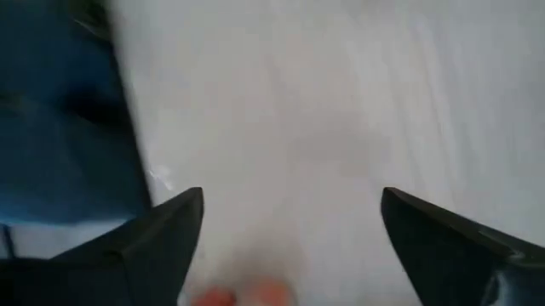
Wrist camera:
- Along the viewing direction, how far away is pixel (408, 206) (m)?
- That's 0.090 m.
- What's the 3D distance pixel (408, 206) to pixel (247, 53) (m)?
- That's roughly 0.273 m.
- Is it more than 0.2 m from the camera to pixel (321, 76)? True or false?
- True.
